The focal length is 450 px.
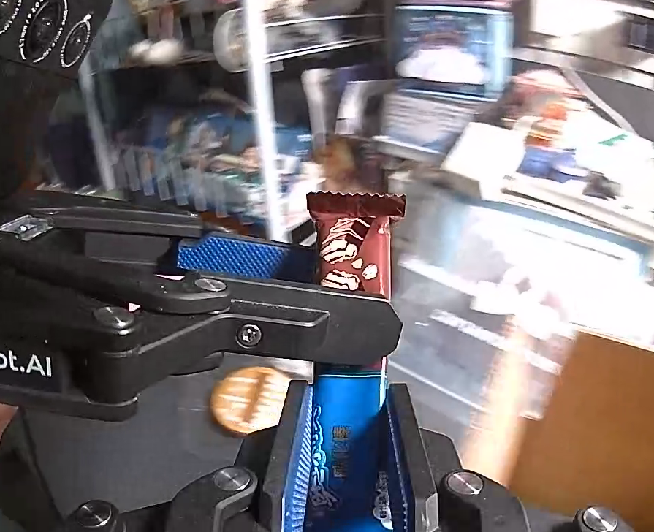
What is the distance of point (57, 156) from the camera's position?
0.70 m

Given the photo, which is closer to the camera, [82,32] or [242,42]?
[82,32]

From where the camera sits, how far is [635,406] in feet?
0.55

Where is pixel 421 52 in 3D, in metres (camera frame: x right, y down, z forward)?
(0.087, -0.202, 0.385)

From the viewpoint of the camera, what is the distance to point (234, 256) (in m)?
0.15

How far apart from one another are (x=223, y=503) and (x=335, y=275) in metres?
0.07

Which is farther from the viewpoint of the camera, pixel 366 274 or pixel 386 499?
pixel 366 274

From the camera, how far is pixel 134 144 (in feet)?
1.95

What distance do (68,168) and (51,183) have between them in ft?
0.17

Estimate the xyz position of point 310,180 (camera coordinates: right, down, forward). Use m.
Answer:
(-0.019, -0.097, 0.503)

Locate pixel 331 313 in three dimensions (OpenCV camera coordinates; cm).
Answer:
(0.1, 1.1, 10.8)

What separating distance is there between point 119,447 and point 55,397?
334 millimetres

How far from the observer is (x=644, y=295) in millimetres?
299

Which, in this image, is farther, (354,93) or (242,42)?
(354,93)

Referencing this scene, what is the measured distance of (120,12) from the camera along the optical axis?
0.46m

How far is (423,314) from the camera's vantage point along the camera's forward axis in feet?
1.27

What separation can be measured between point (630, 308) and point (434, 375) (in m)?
0.18

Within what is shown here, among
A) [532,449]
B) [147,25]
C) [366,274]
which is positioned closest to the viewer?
[366,274]

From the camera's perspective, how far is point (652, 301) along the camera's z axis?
0.967 ft

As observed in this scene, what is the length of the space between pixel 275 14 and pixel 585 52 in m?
0.35

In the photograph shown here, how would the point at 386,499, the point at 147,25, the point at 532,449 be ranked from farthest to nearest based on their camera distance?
the point at 147,25 > the point at 532,449 > the point at 386,499

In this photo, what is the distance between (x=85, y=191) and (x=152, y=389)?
41.0 centimetres

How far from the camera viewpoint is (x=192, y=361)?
0.09m
